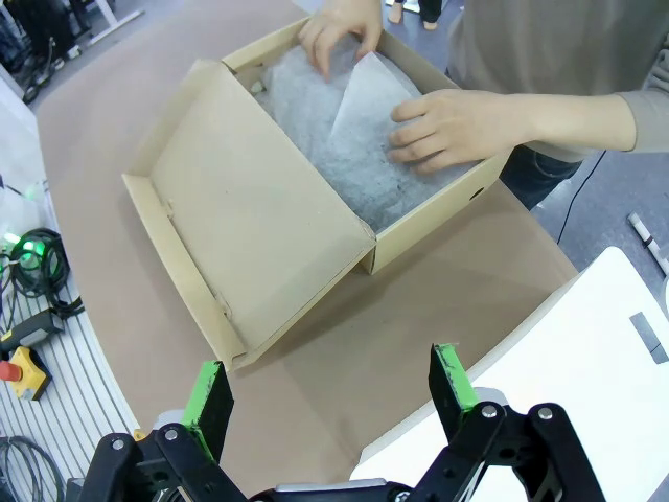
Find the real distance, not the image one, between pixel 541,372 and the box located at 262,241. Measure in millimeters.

365

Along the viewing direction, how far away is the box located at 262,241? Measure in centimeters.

41.6

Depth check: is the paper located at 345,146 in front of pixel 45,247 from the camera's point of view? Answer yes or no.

yes

